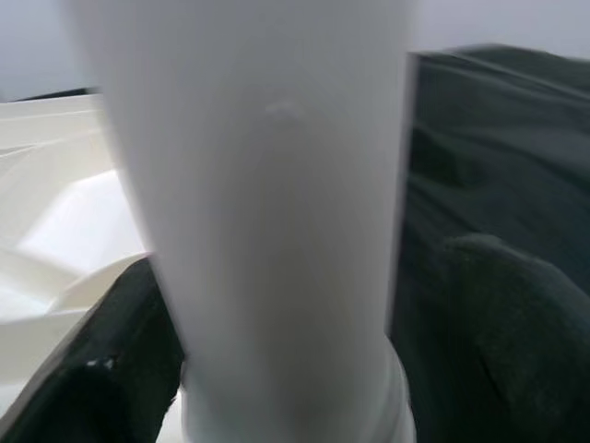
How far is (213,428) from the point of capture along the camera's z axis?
72 millimetres

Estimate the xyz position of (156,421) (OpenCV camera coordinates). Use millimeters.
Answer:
(-24, 35, 64)

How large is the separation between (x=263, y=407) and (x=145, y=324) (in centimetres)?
2.5

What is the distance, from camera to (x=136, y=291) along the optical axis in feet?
0.212

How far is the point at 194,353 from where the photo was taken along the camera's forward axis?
69mm

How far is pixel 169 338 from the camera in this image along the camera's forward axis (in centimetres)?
6.6

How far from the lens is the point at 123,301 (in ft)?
0.208

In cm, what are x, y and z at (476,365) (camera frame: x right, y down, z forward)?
(3.5, 2.9, 7.3)

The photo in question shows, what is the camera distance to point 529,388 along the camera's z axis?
0.062m

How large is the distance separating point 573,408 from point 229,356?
5.5cm

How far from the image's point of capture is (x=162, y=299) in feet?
0.216

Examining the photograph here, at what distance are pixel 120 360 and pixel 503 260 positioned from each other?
0.071 m

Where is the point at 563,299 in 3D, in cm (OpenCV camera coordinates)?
(4.5, 1.4, 6.2)

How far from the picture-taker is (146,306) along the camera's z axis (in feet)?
0.209

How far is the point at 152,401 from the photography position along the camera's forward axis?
0.205 feet

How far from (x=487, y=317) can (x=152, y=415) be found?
6.4 cm
